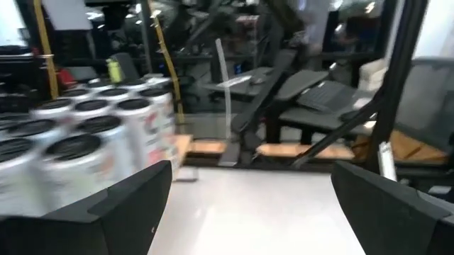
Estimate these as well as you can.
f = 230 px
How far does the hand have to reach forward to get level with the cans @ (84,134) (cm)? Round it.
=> 13 cm
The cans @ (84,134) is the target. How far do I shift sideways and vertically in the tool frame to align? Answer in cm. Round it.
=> 16 cm to the left / 3 cm down
